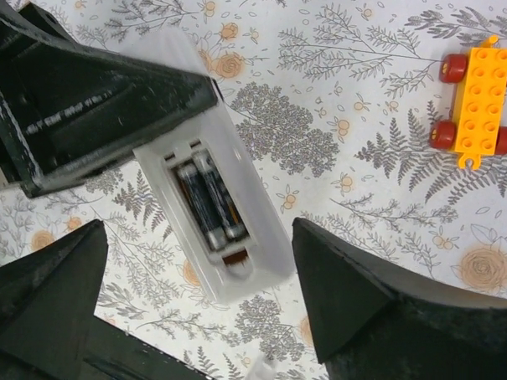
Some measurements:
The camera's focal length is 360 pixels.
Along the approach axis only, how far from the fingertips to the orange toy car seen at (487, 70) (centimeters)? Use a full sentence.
Measured along the approach axis, the fingertips are short of the orange toy car seen at (487, 70) by 20.4 cm.

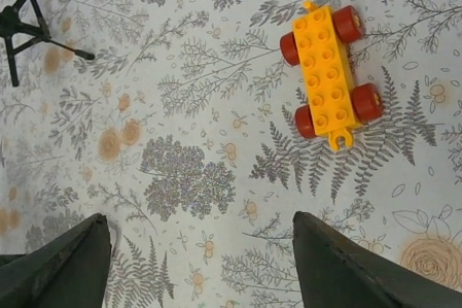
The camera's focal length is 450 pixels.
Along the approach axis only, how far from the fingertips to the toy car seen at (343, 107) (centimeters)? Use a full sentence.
Measured along the approach axis, the fingertips are short of the toy car seen at (343, 107) by 16.1 cm.

